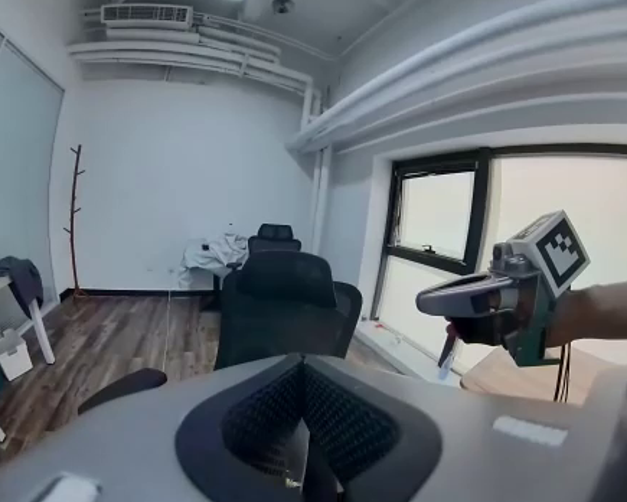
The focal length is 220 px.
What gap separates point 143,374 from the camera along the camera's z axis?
1.379 ft

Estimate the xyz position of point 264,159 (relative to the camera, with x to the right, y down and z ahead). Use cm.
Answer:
(-60.7, -115.7, 257.0)

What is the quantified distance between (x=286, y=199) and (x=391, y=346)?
209.8cm

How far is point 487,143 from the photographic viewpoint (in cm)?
120.4

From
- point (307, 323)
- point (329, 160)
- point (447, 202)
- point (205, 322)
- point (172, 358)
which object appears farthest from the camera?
point (329, 160)

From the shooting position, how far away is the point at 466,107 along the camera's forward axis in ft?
3.771

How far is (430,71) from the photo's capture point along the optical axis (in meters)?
0.894

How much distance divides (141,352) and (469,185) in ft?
9.545

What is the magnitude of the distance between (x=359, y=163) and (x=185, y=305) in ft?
8.362

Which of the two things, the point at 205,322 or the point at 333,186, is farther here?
the point at 333,186

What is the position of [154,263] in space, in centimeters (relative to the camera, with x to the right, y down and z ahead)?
(-189.5, 14.9, 223.0)

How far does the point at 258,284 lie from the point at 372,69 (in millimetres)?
2357

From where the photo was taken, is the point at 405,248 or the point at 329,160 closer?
the point at 405,248

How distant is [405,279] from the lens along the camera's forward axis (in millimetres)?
2058

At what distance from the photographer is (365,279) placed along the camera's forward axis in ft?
7.238

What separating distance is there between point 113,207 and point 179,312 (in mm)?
1444

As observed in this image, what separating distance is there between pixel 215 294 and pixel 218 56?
2744 mm

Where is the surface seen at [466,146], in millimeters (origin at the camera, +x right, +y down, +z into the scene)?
(1140, -769, 1353)

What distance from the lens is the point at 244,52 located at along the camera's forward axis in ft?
5.770

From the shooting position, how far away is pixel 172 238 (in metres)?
2.264

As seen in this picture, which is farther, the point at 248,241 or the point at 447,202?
the point at 248,241

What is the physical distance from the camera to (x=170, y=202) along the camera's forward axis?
7.172 ft

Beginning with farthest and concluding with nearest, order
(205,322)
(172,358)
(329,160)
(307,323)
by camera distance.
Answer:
1. (329,160)
2. (205,322)
3. (172,358)
4. (307,323)
